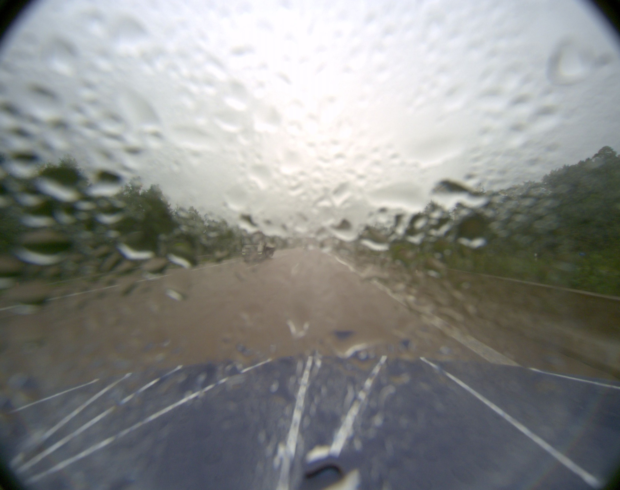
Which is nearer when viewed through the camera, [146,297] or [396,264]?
[146,297]

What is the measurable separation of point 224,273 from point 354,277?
842 centimetres

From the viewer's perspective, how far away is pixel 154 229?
4016 centimetres

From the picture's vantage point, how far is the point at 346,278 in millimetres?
10641

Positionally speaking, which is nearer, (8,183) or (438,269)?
(438,269)

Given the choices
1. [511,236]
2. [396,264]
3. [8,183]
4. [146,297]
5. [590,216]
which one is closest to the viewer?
[146,297]

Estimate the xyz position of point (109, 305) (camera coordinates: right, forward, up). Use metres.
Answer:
(-6.29, 6.78, -1.80)

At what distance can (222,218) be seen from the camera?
6359 centimetres

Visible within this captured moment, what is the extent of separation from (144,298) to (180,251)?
3900 cm

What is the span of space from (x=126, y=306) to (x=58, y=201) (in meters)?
28.8

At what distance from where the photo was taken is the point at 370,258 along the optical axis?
13.5 m

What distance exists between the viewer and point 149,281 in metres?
11.4

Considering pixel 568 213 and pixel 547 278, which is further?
pixel 568 213

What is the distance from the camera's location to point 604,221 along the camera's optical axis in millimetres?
33978

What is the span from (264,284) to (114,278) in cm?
992

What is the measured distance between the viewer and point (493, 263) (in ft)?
19.1

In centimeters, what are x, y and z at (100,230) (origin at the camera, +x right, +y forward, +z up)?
(-2436, 2518, 200)

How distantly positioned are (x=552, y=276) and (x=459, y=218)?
89652 mm

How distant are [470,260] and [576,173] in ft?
208

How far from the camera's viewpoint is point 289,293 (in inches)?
296

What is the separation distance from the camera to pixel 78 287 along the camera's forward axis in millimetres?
10315

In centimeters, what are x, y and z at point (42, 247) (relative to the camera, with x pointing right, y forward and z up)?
(-2546, 2066, -2)

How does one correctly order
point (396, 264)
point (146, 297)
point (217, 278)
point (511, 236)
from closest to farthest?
point (146, 297), point (396, 264), point (217, 278), point (511, 236)
